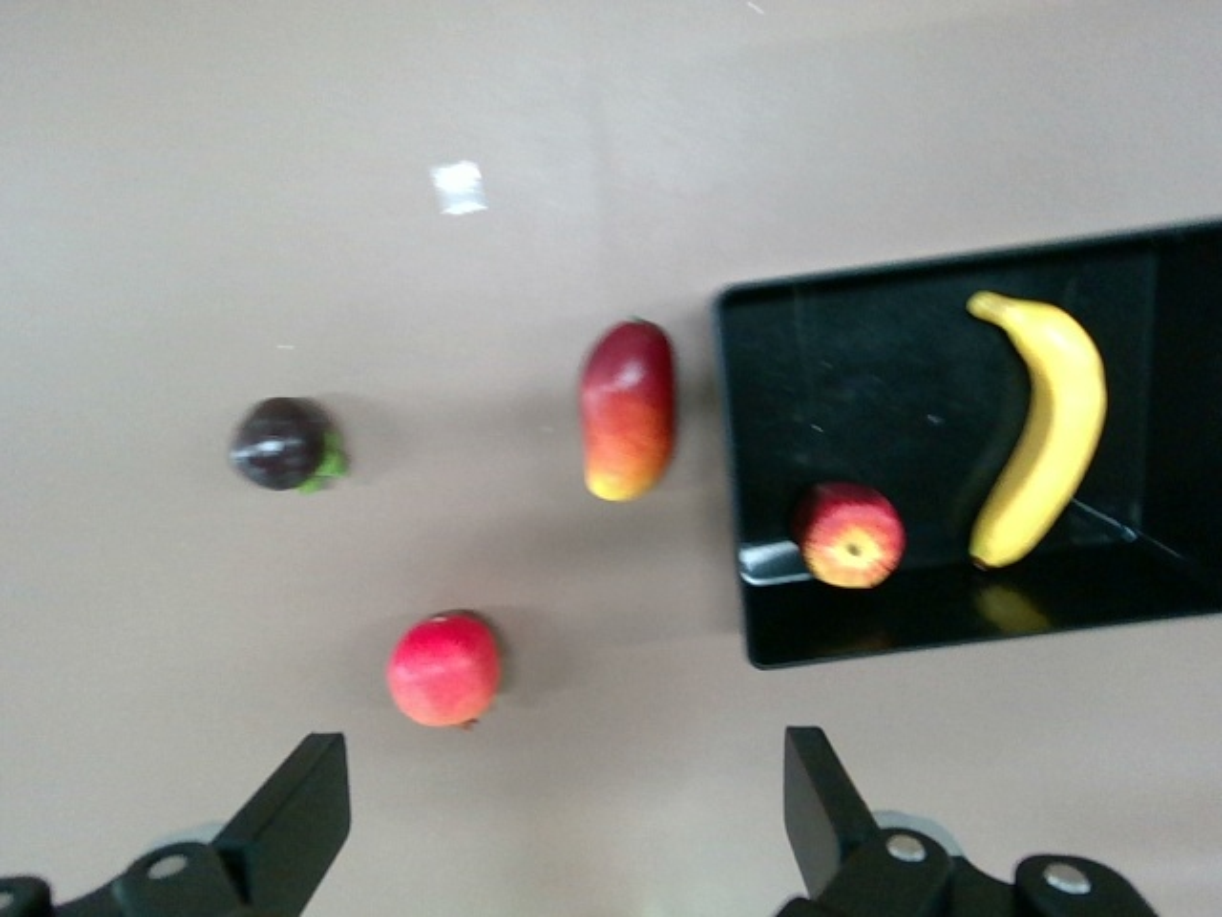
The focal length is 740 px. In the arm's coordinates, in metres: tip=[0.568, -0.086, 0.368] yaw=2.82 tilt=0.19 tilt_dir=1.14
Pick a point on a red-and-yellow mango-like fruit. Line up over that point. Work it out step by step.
Red-and-yellow mango-like fruit: pixel (629, 409)
Spot straight below the gripper: (610, 428)
Error right in the image: about 0.012 m
Error up in the image: about 0.012 m
Image right, in the arm's axes = (cos(yaw), sin(yaw)) = (cos(2.82), sin(2.82)) = (-0.949, 0.316)
Image up, in the arm's axes = (-sin(yaw), cos(yaw)) = (-0.316, -0.949)
Move = error right * image right + error up * image up = 0.012 * (-0.949, 0.316) + 0.012 * (-0.316, -0.949) = (-0.015, -0.008) m
Target = tip + move = (0.568, -0.086) + (-0.015, -0.008) = (0.553, -0.094) m
Length of the move = sqrt((-0.015)^2 + (-0.008)^2) = 0.017 m
Lined up before moving (within 0.02 m)? 0.017 < 0.02, so yes
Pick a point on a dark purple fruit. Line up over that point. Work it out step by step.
Dark purple fruit: pixel (283, 444)
Spot straight below the gripper: (610, 428)
Error right in the image: about -0.215 m
Error up in the image: about -0.010 m
Image right, in the arm's axes = (cos(yaw), sin(yaw)) = (cos(2.82), sin(2.82)) = (-0.949, 0.316)
Image up, in the arm's axes = (-sin(yaw), cos(yaw)) = (-0.316, -0.949)
Move = error right * image right + error up * image up = -0.215 * (-0.949, 0.316) + (-0.010) * (-0.316, -0.949) = (0.207, -0.058) m
Target = tip + move = (0.568, -0.086) + (0.207, -0.058) = (0.775, -0.144) m
Length of the move = sqrt(0.207^2 + (-0.058)^2) = 0.215 m
Lined up before moving (within 0.02 m)? 0.215 >= 0.02, so no
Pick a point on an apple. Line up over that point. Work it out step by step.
Apple: pixel (850, 535)
Spot straight below the gripper: (610, 428)
Error right in the image: about 0.157 m
Error up in the image: about -0.075 m
Image right, in the arm's axes = (cos(yaw), sin(yaw)) = (cos(2.82), sin(2.82)) = (-0.949, 0.316)
Image up, in the arm's axes = (-sin(yaw), cos(yaw)) = (-0.316, -0.949)
Move = error right * image right + error up * image up = 0.157 * (-0.949, 0.316) + (-0.075) * (-0.316, -0.949) = (-0.125, 0.121) m
Target = tip + move = (0.568, -0.086) + (-0.125, 0.121) = (0.443, 0.035) m
Length of the move = sqrt((-0.125)^2 + 0.121^2) = 0.174 m
Lined up before moving (within 0.02 m)? 0.174 >= 0.02, so no
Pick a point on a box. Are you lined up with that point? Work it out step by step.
Box: pixel (860, 383)
Spot straight below the gripper: (610, 428)
Error right in the image: about 0.173 m
Error up in the image: about 0.016 m
Image right, in the arm's axes = (cos(yaw), sin(yaw)) = (cos(2.82), sin(2.82)) = (-0.949, 0.316)
Image up, in the arm's axes = (-sin(yaw), cos(yaw)) = (-0.316, -0.949)
Move = error right * image right + error up * image up = 0.173 * (-0.949, 0.316) + 0.016 * (-0.316, -0.949) = (-0.169, 0.039) m
Target = tip + move = (0.568, -0.086) + (-0.169, 0.039) = (0.399, -0.047) m
Length of the move = sqrt((-0.169)^2 + 0.039^2) = 0.173 m
Lined up (within 0.02 m)? 0.173 >= 0.02, so no
